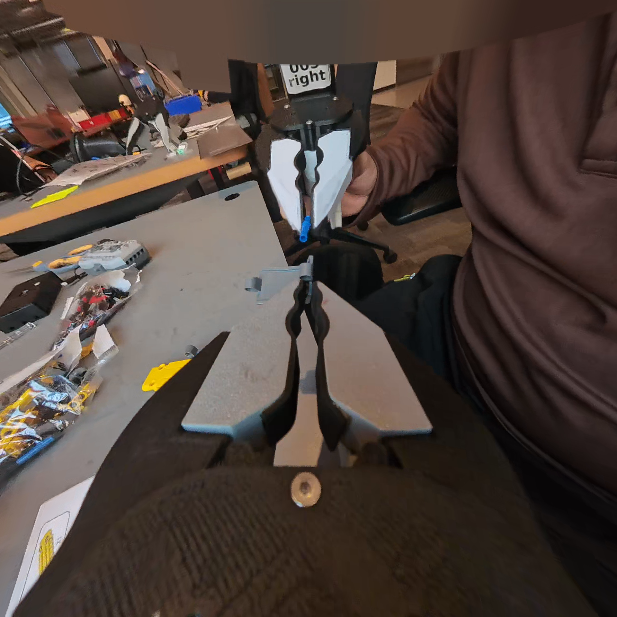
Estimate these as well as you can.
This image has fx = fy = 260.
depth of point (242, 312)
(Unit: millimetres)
Somewhere near 282 millimetres.

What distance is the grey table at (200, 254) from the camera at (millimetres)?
About 406 millimetres.

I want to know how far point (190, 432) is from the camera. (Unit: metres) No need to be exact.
I'd estimate 0.06 metres.

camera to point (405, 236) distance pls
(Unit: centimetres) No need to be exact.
Around 149 centimetres.

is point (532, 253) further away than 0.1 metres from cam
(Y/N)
Y

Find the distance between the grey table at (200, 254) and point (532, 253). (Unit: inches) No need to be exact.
Around 16 inches.

